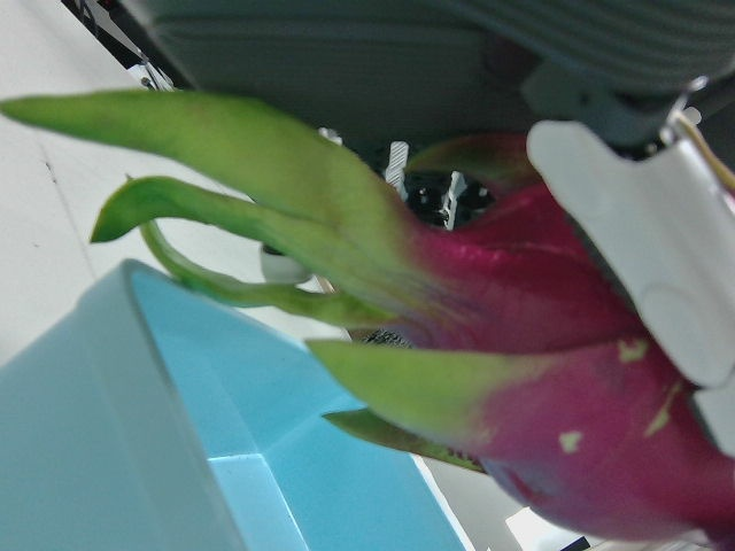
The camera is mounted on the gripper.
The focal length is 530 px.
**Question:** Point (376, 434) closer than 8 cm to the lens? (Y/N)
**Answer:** N

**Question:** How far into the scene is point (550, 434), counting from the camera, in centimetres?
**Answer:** Looks like 9.8 cm.

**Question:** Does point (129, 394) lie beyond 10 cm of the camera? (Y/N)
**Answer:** Y

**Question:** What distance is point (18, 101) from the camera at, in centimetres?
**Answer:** Around 11.0 cm.

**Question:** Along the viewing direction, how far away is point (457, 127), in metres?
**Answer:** 0.097 m or so.

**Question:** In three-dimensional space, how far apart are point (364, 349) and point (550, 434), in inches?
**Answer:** My estimate is 1.5 in.

